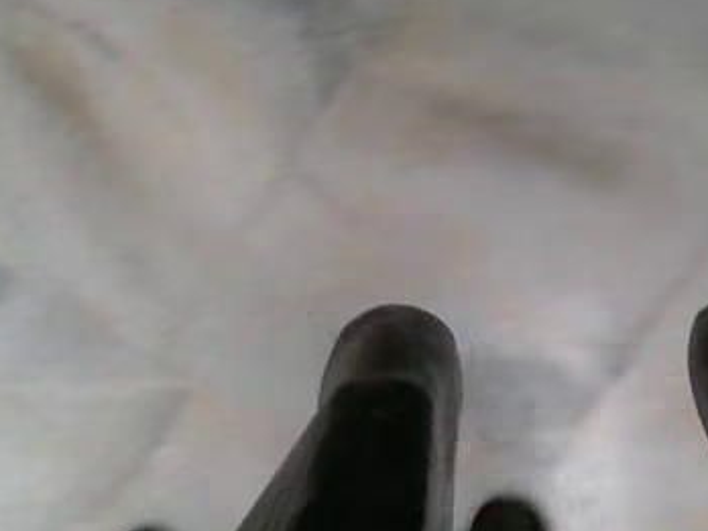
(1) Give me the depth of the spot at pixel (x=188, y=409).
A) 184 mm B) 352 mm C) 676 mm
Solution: C) 676 mm
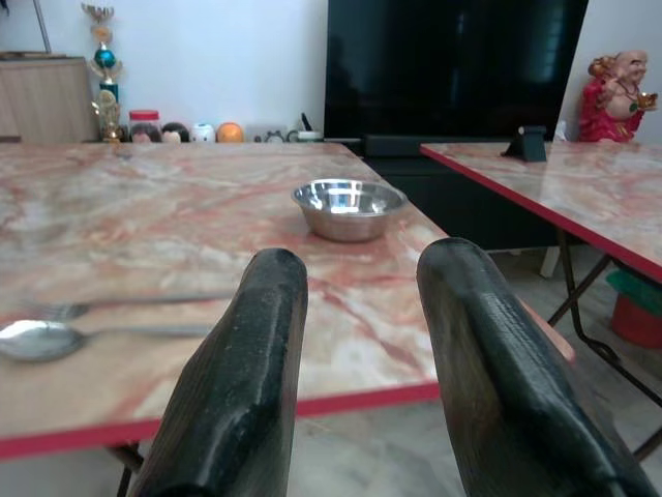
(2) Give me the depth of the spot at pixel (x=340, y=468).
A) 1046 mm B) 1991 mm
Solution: A) 1046 mm
